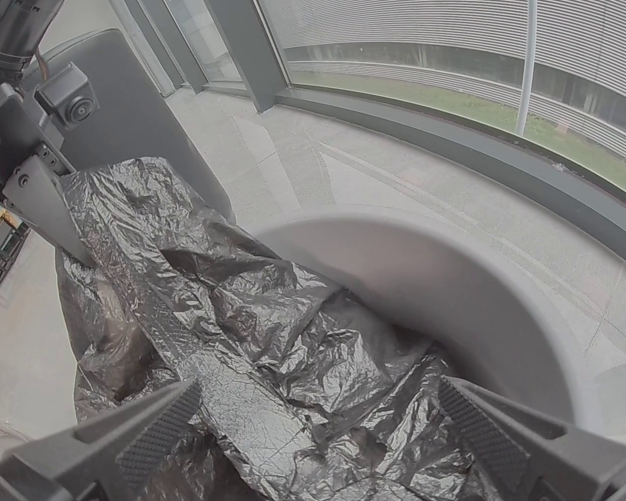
What is the distance between the camera and pixel (x=519, y=113)?
=> ~34.7 cm
Estimate the distance from the camera to pixel (x=454, y=222).
=> ~37.9 cm
Range to pixel (x=435, y=73)?
=> ~44.0 cm
Give the depth of pixel (x=173, y=132) relative to the camera.
=> ~35.7 cm
Tell me if pixel (x=255, y=190) is nearer to the camera than 29 cm. Yes or no?
=> No
What's the depth to pixel (x=204, y=126)?
=> ~107.7 cm
